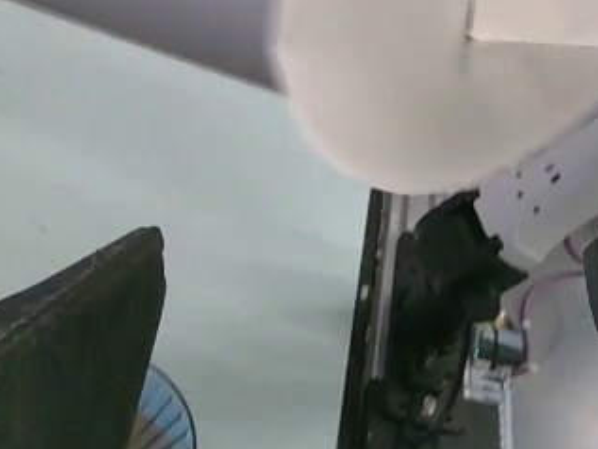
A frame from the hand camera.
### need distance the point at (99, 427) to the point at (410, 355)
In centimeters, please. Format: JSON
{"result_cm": 54.2}

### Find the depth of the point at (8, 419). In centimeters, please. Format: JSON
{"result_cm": 9.6}

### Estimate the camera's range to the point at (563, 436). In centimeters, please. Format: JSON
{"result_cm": 64.9}

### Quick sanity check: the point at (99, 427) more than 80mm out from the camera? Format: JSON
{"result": true}

